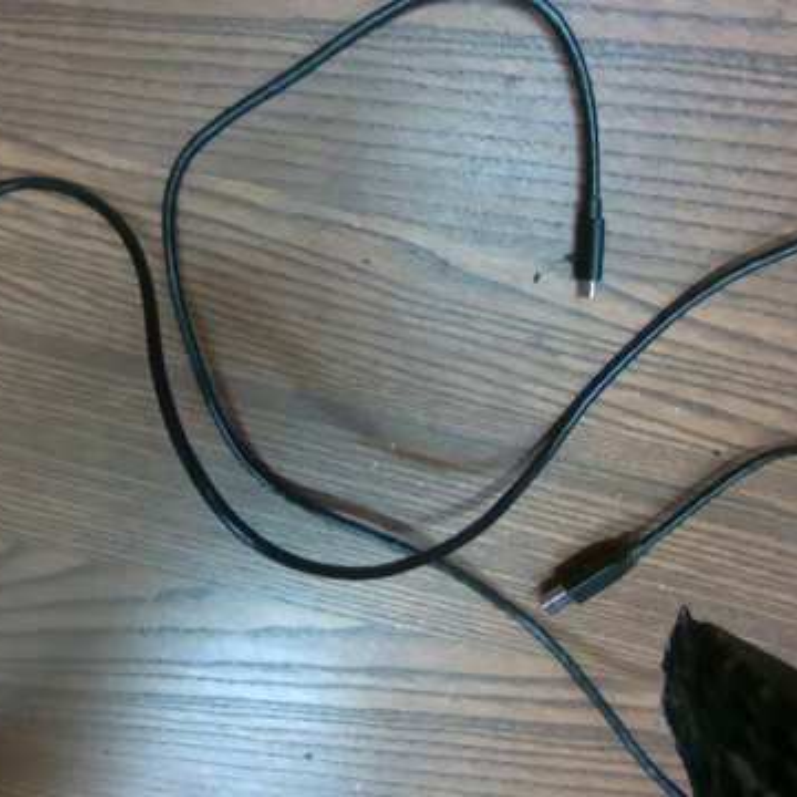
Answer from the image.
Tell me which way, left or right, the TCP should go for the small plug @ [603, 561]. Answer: Right, that's it.
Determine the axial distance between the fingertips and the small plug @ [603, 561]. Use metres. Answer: About 0.165 metres along the axis.
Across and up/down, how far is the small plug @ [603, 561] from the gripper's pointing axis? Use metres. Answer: Move the gripper 0.115 metres to the right and 0.117 metres down.
